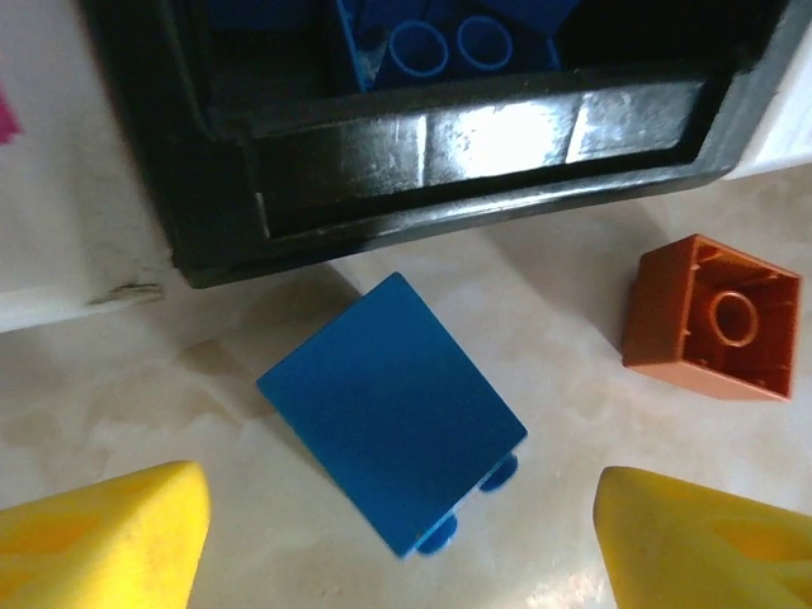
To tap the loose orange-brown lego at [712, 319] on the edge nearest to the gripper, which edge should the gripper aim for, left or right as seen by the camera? left
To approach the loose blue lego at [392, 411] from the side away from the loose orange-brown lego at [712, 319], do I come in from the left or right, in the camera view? left
